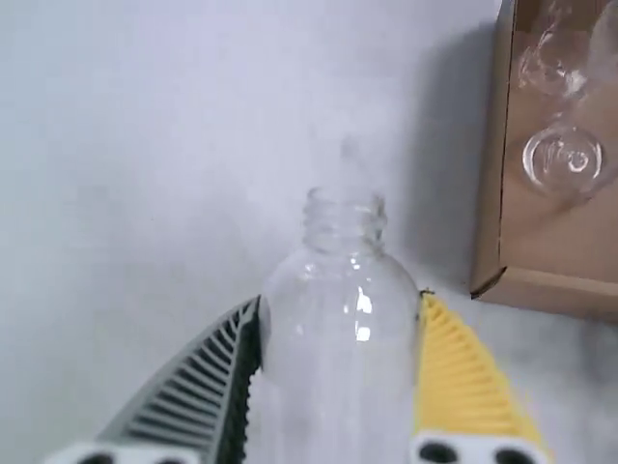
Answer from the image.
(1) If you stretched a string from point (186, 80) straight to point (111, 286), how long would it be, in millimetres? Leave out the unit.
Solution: 119
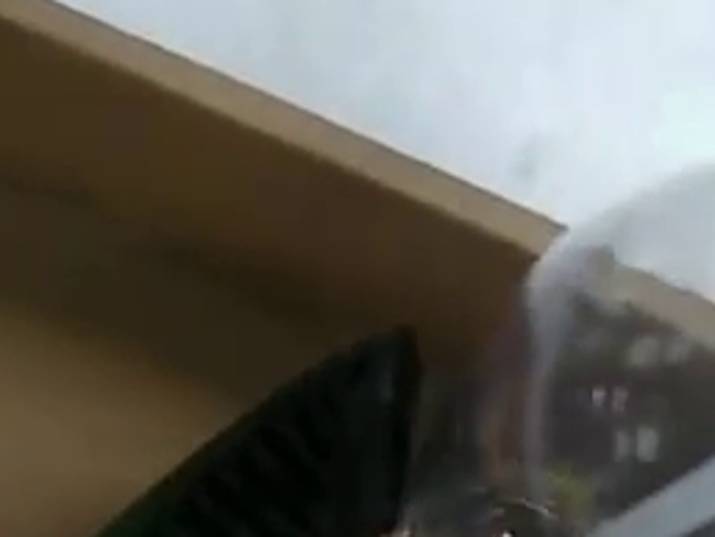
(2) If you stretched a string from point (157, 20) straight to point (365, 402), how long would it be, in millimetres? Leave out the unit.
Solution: 98
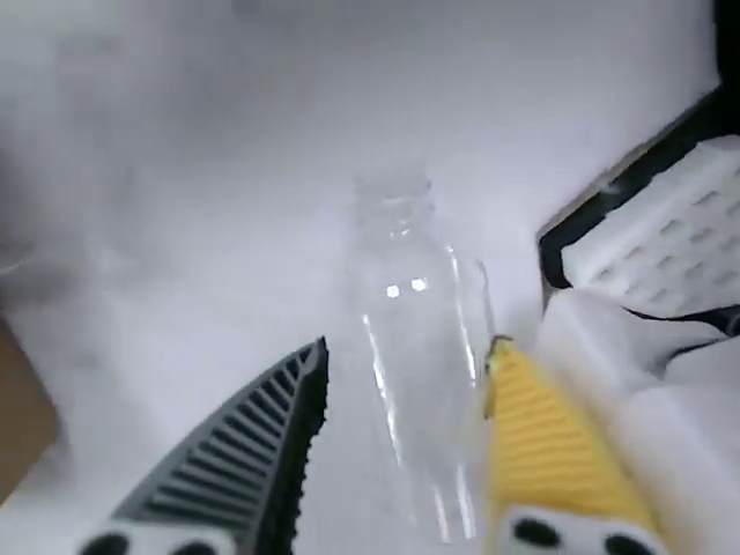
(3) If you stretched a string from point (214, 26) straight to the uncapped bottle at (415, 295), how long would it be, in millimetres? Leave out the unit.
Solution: 101
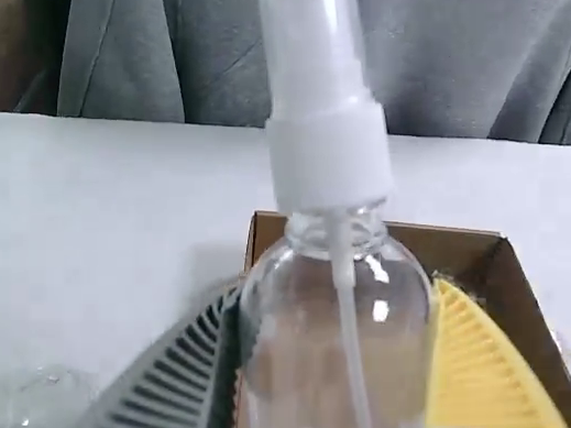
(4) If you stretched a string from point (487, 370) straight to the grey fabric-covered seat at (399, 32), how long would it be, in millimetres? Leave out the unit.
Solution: 431
